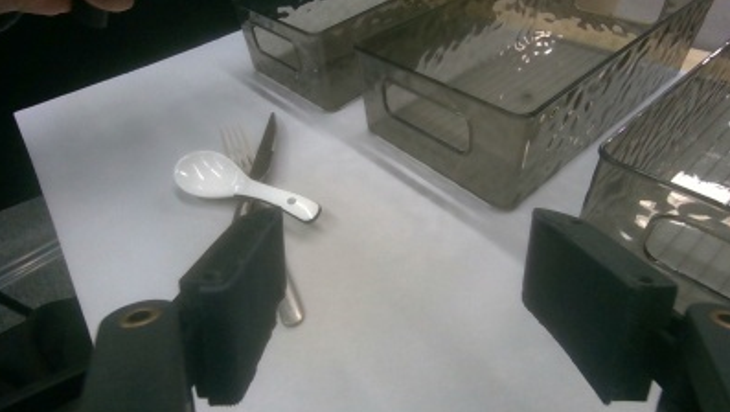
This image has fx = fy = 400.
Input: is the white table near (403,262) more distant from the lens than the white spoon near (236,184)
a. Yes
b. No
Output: b. No
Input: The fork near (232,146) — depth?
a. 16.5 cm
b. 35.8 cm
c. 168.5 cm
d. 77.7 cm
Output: b. 35.8 cm
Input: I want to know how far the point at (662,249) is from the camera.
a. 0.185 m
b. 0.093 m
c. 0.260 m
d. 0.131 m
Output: a. 0.185 m
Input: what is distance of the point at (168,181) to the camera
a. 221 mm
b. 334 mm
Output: b. 334 mm
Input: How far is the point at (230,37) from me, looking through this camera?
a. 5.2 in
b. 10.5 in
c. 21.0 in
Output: c. 21.0 in
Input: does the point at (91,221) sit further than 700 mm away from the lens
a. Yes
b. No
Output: b. No
